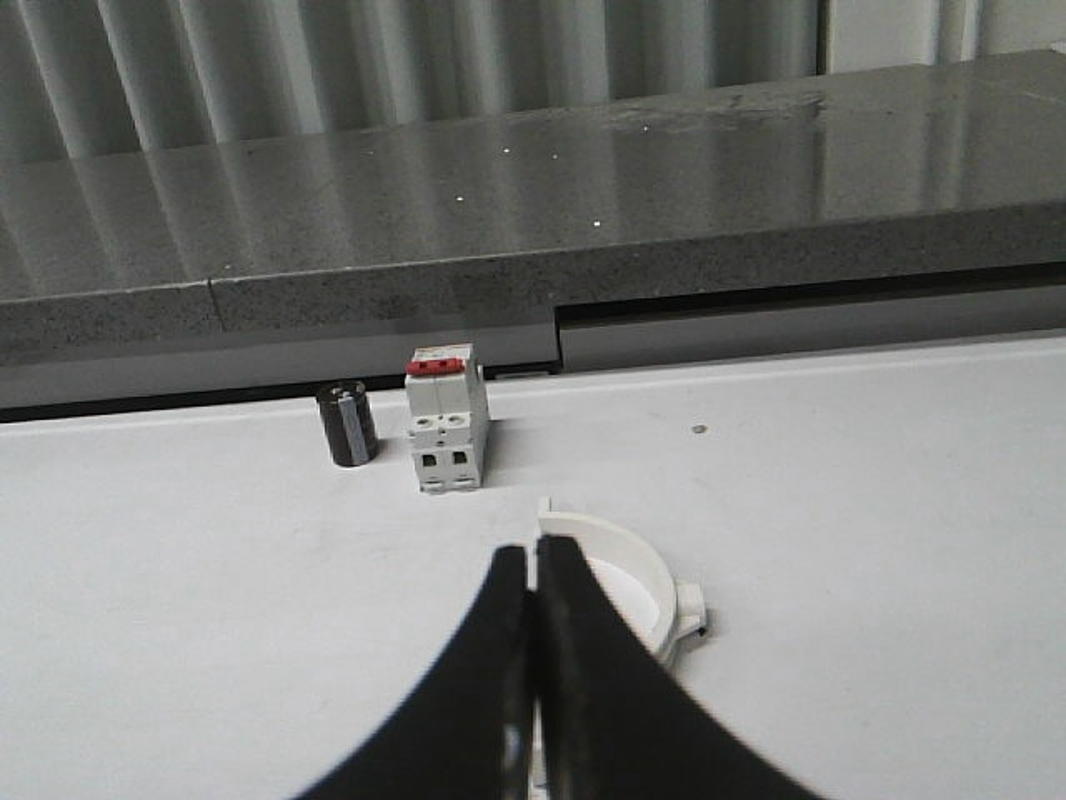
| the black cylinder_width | 0.029 metres |
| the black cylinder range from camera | 0.493 metres |
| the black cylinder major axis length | 0.050 metres |
